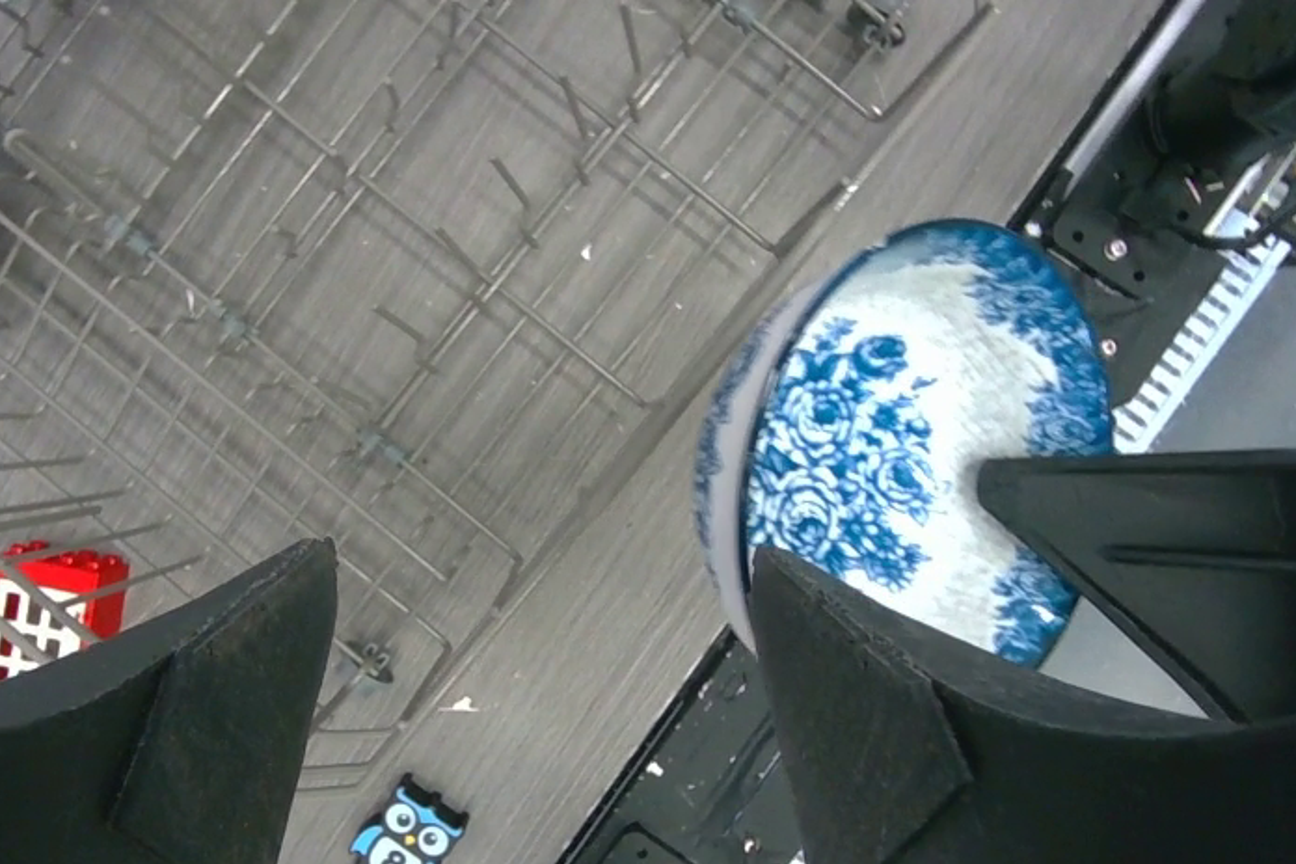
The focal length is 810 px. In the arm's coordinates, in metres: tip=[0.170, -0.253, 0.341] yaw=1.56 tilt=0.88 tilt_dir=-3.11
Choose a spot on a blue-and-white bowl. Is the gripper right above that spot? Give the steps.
Blue-and-white bowl: at (935, 377)
Where the gripper would land: (582, 488)
Error right in the picture ≈ 0.101 m
Error up in the picture ≈ 0.038 m
Picture right, in the arm's axes = (cos(yaw), sin(yaw)) = (cos(1.56), sin(1.56)) = (0.011, 1.000)
Picture up, in the arm's axes = (-sin(yaw), cos(yaw)) = (-1.000, 0.011)
Move = error right * picture right + error up * picture up = 0.101 * (0.011, 1.000) + 0.038 * (-1.000, 0.011) = (-0.037, 0.101) m
Goal = tip + move = (0.170, -0.253) + (-0.037, 0.101) = (0.133, -0.152) m
Length of the move = sqrt((-0.037)^2 + 0.101^2) = 0.108 m
Lined up (within 0.02 m)? 0.108 >= 0.02, so no
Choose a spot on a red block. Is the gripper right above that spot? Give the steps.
Red block: at (81, 572)
Where the gripper would land: (582, 488)
Error right in the picture ≈ -0.290 m
Error up in the picture ≈ -0.048 m
Picture right, in the arm's axes = (cos(yaw), sin(yaw)) = (cos(1.56), sin(1.56)) = (0.011, 1.000)
Picture up, in the arm's axes = (-sin(yaw), cos(yaw)) = (-1.000, 0.011)
Move = error right * picture right + error up * picture up = -0.290 * (0.011, 1.000) + (-0.048) * (-1.000, 0.011) = (0.045, -0.291) m
Goal = tip + move = (0.170, -0.253) + (0.045, -0.291) = (0.215, -0.544) m
Length of the move = sqrt(0.045^2 + (-0.291)^2) = 0.294 m
Lined up (within 0.02 m)? 0.294 >= 0.02, so no
